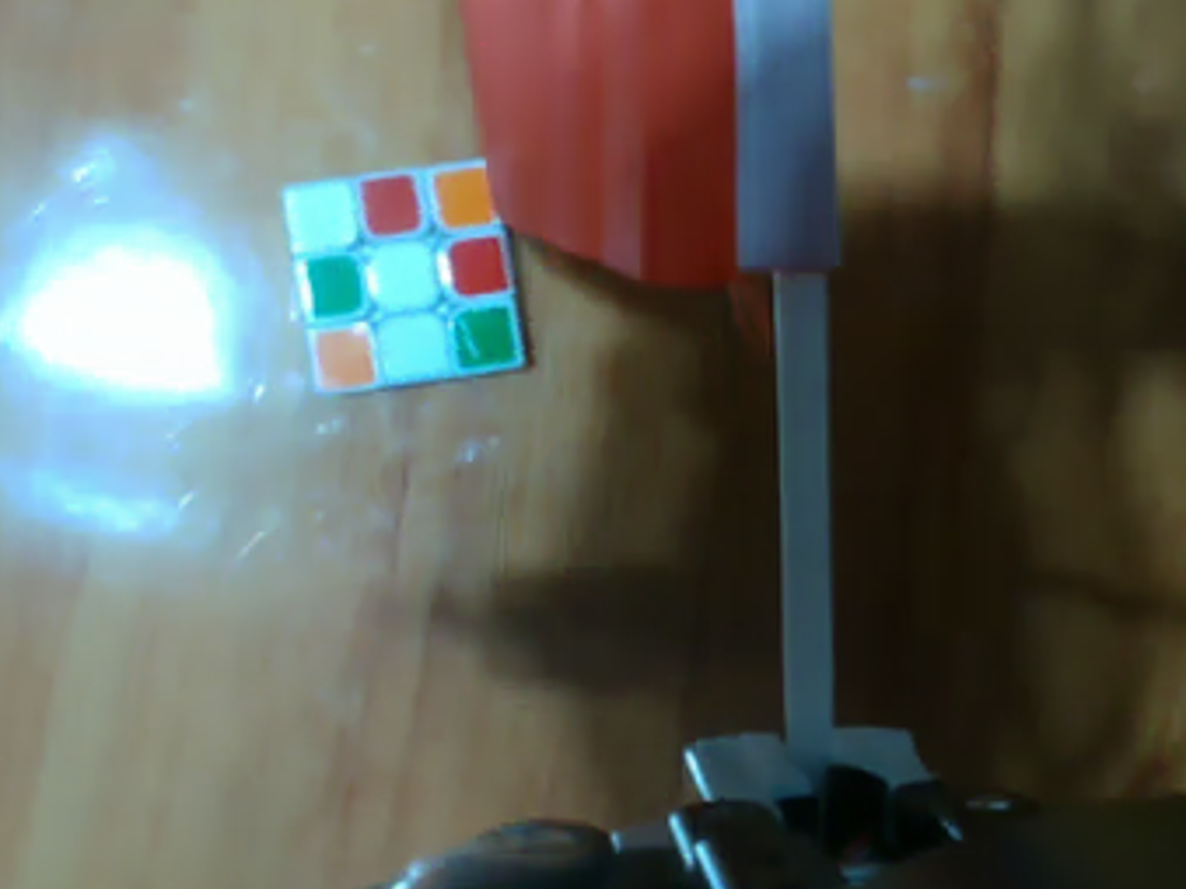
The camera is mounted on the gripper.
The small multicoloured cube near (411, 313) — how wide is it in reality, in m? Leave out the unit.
0.054
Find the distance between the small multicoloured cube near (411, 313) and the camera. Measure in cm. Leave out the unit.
40.7
